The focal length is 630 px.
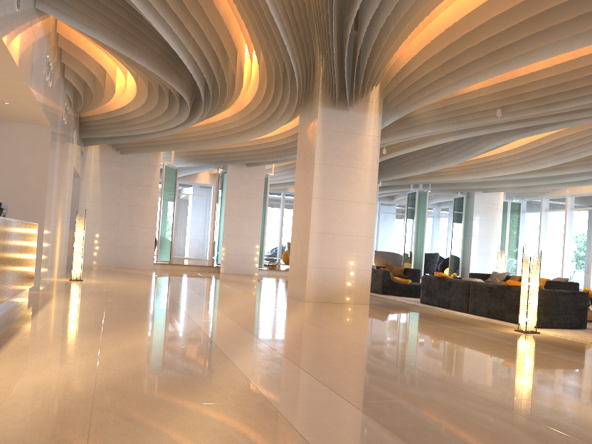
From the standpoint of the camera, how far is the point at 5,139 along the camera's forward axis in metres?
10.1

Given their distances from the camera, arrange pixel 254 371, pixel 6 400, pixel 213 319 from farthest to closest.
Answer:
pixel 213 319 > pixel 254 371 > pixel 6 400

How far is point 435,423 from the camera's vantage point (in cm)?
351

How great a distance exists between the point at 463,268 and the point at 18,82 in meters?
18.9

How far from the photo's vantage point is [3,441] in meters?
2.81

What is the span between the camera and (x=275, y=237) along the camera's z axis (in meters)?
28.9

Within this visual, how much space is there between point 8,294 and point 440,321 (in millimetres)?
5821

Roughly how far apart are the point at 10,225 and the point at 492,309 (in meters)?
7.13

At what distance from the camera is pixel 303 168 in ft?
39.6

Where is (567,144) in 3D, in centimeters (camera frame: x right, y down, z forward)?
(628, -180, 1435)

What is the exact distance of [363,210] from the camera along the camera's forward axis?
38.1ft

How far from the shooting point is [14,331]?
5.89 meters

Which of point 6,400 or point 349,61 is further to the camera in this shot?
point 349,61

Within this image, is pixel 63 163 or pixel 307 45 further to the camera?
pixel 63 163

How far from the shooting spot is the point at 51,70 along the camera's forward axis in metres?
9.50

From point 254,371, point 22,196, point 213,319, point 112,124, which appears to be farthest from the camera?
point 112,124

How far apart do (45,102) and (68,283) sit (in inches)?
162

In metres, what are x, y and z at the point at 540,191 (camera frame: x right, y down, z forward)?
(9.04, -1.12, 22.95)

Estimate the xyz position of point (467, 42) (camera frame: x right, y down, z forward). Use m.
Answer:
(2.29, -2.39, 8.38)

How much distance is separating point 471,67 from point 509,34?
114 centimetres

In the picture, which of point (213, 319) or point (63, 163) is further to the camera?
point (63, 163)

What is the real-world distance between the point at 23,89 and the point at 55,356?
410cm

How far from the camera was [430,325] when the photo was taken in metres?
8.65
